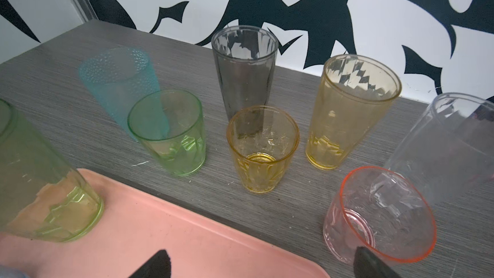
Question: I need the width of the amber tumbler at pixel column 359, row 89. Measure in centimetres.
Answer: about 7.1 centimetres

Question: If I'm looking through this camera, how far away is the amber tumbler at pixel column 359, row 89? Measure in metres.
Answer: about 0.255 metres

